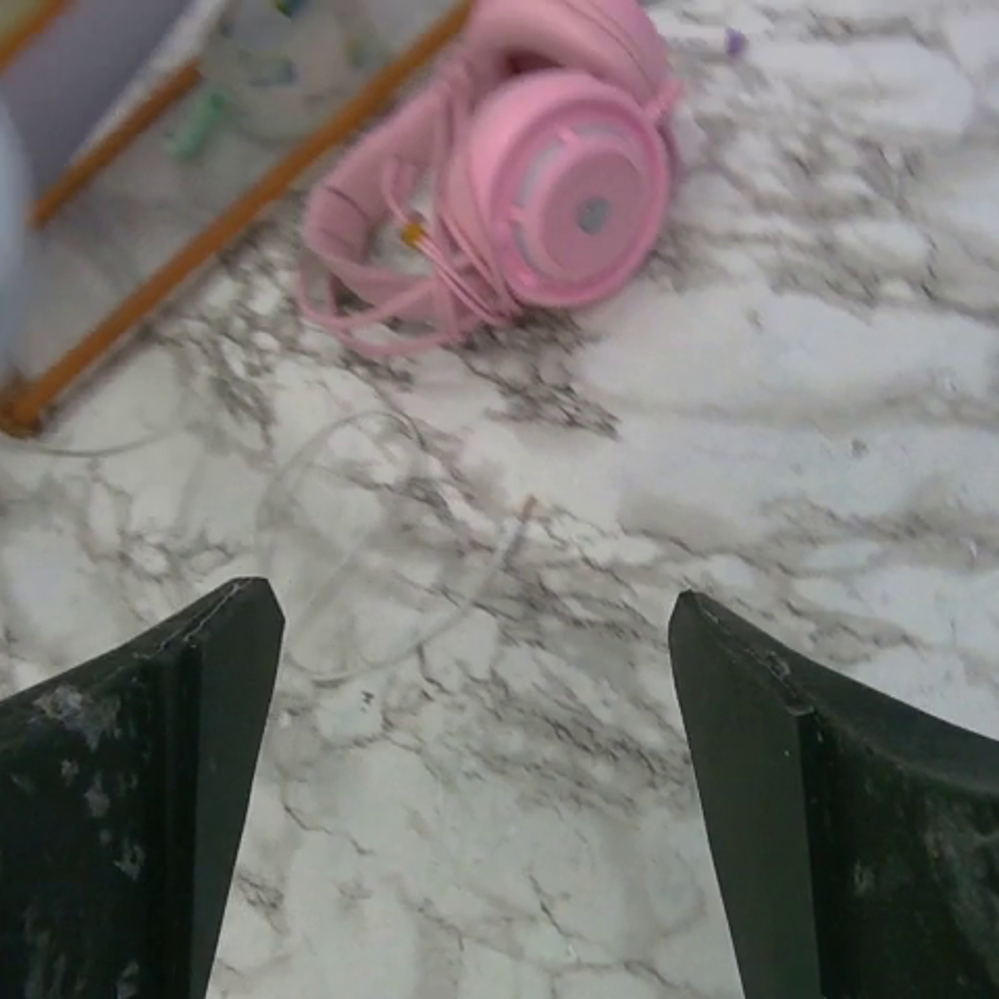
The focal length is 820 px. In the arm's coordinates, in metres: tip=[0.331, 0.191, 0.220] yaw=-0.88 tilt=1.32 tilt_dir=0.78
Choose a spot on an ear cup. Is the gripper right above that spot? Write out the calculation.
Ear cup: pixel (558, 186)
Spot straight below the gripper: (674, 758)
Error right in the picture ≈ -0.008 m
Error up in the picture ≈ 0.224 m
Picture right, in the arm's axes = (cos(yaw), sin(yaw)) = (cos(-0.88), sin(-0.88)) = (0.637, -0.771)
Picture up, in the arm's axes = (-sin(yaw), cos(yaw)) = (0.771, 0.637)
Move = error right × picture right + error up × picture up = -0.008 × (0.637, -0.771) + 0.224 × (0.771, 0.637) = (0.168, 0.149) m
Target = tip + move = (0.331, 0.191) + (0.168, 0.149) = (0.499, 0.340) m
Distance to move = √(0.168² + 0.149²) = 0.225 m
Lined up (within 0.02 m)? 0.225 ≥ 0.02, so no
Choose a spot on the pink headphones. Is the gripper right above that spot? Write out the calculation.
Pink headphones: pixel (535, 130)
Spot straight below the gripper: (674, 758)
Error right in the picture ≈ -0.012 m
Error up in the picture ≈ 0.241 m
Picture right, in the arm's axes = (cos(yaw), sin(yaw)) = (cos(-0.88), sin(-0.88)) = (0.637, -0.771)
Picture up, in the arm's axes = (-sin(yaw), cos(yaw)) = (0.771, 0.637)
Move = error right × picture right + error up × picture up = -0.012 × (0.637, -0.771) + 0.241 × (0.771, 0.637) = (0.178, 0.163) m
Target = tip + move = (0.331, 0.191) + (0.178, 0.163) = (0.509, 0.354) m
Distance to move = √(0.178² + 0.163²) = 0.241 m
Lined up (within 0.02 m)? 0.241 ≥ 0.02, so no
